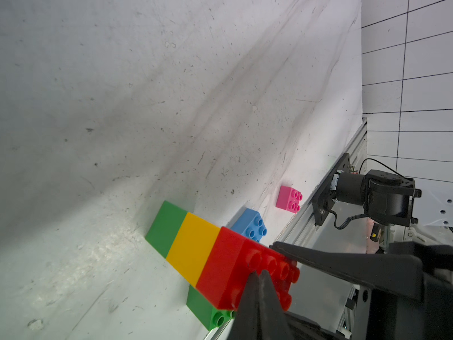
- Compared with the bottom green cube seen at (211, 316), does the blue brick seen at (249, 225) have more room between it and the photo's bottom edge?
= yes
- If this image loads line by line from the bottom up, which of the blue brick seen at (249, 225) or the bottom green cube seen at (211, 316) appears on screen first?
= the bottom green cube
